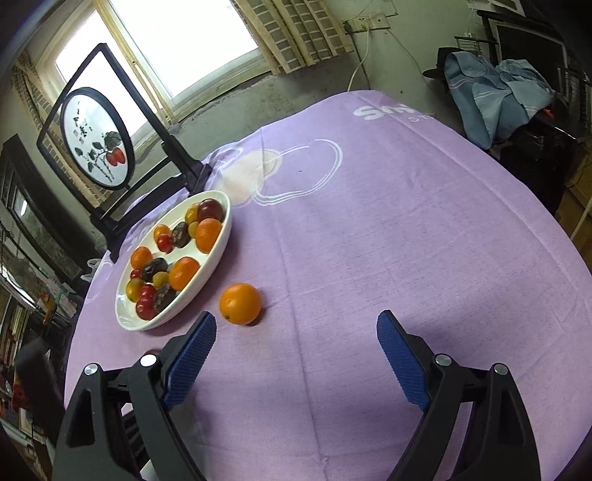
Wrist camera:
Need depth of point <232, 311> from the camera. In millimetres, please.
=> Around 186mm
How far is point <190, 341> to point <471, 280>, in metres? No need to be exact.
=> Around 0.18m
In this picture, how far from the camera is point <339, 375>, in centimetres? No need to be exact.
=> Around 14cm
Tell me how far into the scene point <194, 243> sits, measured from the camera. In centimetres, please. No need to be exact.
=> Around 32cm
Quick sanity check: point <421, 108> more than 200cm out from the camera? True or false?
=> False
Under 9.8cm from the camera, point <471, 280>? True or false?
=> False
